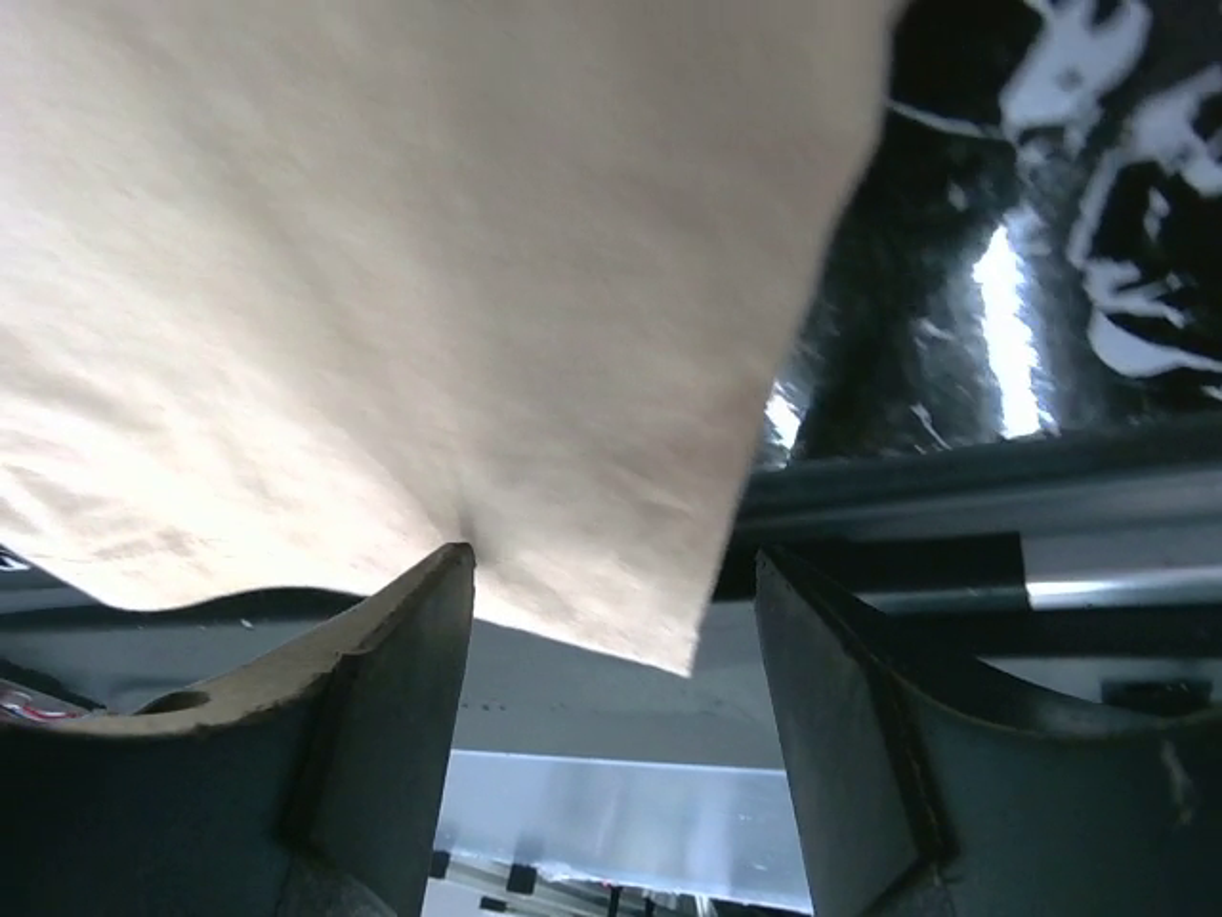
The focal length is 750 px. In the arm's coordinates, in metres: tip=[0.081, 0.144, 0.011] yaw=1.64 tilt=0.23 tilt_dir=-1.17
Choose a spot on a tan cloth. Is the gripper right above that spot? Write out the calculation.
Tan cloth: at (375, 281)
Where the gripper would land: (609, 564)
Gap right in the picture ≈ -0.033 m
Gap up in the picture ≈ 0.063 m
Picture right, in the arm's axes = (cos(yaw), sin(yaw)) = (cos(1.64), sin(1.64)) = (-0.069, 0.998)
Picture up, in the arm's axes = (-sin(yaw), cos(yaw)) = (-0.998, -0.069)
Move = gap right × picture right + gap up × picture up = -0.033 × (-0.069, 0.998) + 0.063 × (-0.998, -0.069) = (-0.061, -0.037) m
Goal = tip + move = (0.081, 0.144) + (-0.061, -0.037) = (0.020, 0.107) m
Distance to move = √((-0.061)² + (-0.037)²) = 0.071 m
Lined up (within 0.02 m)? 0.071 ≥ 0.02, so no
